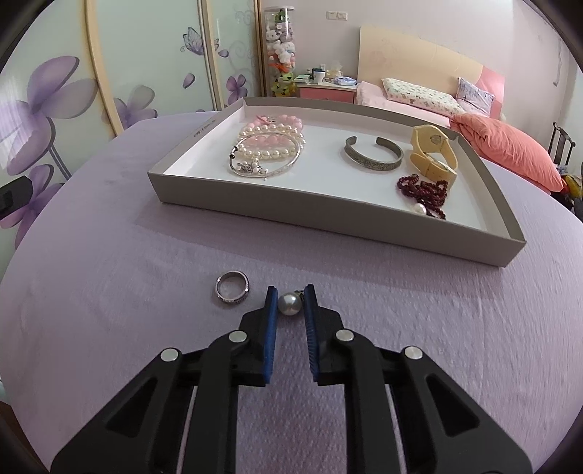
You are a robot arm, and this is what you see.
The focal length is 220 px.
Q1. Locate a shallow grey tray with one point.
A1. (328, 215)

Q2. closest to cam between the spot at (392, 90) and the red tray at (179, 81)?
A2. I can't see the red tray here.

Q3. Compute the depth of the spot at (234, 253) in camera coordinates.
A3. 0.151 metres

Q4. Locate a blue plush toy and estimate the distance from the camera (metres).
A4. I can't tell, because I don't see any blue plush toy.

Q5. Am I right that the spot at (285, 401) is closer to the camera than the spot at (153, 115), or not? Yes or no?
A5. yes

